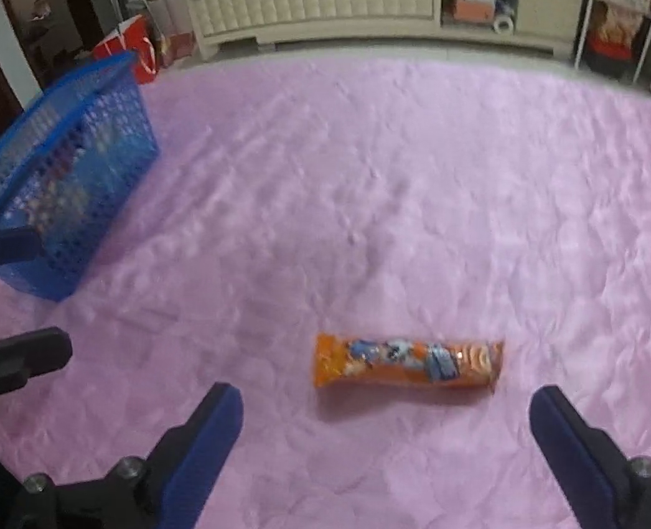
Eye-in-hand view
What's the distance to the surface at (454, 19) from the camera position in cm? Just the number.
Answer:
127.1
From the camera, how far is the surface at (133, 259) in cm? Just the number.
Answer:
31.0
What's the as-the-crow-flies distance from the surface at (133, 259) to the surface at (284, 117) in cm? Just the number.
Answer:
21.3
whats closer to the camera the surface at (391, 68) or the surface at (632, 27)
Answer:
surface at (391, 68)
